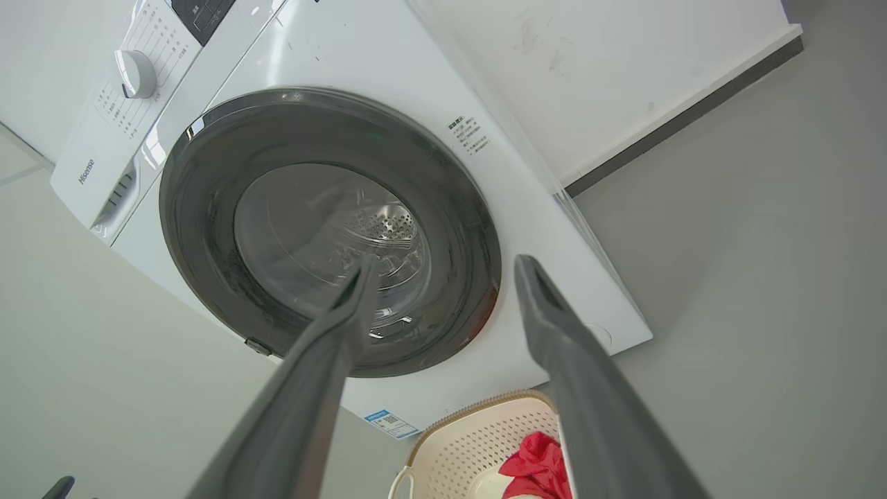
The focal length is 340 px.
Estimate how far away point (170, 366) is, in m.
1.14
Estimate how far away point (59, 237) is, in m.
1.04
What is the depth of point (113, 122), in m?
0.44
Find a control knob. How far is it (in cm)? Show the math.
Location: (135, 71)
Edges: (131, 51), (143, 98)
Size in pixels = √((143 - 131)² + (98 - 51)²) = 49 px
Physical size ≈ 5.2 cm
Distance = focal length × physical size / size in pixels = 340 × 5.2 / 49 = 36.1 cm
